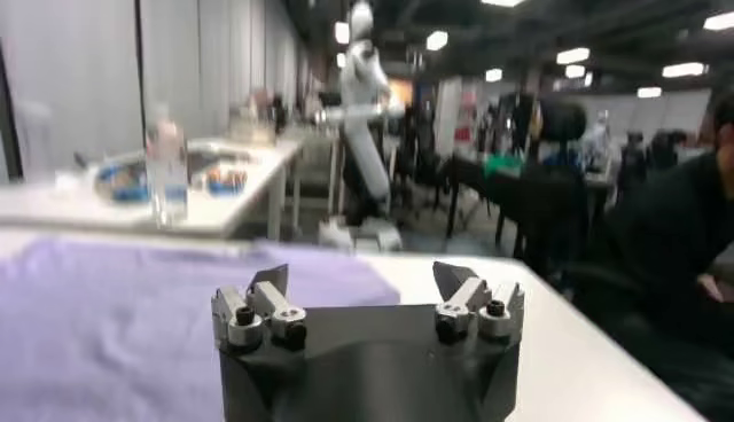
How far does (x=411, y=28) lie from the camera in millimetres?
4423

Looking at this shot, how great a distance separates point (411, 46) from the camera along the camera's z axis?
4500 mm
